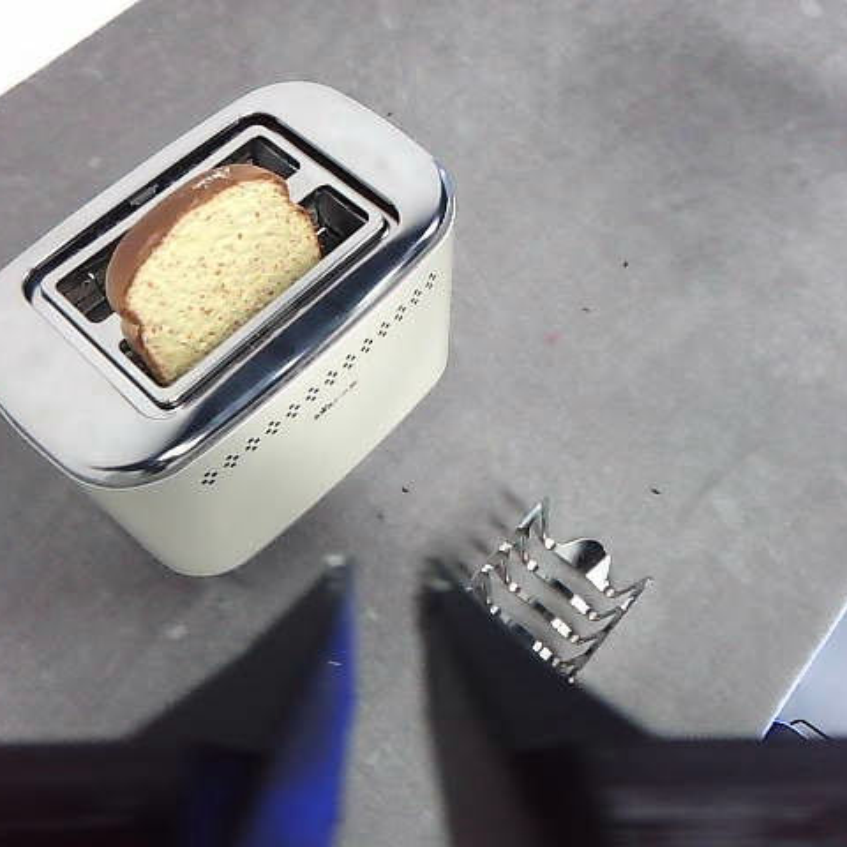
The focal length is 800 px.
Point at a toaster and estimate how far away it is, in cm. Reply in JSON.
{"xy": [207, 463], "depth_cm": 38.2}
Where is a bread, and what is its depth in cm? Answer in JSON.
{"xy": [226, 242], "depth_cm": 37.7}
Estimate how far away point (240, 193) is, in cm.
37.0
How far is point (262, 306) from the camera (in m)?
0.40
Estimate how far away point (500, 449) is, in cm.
55.2
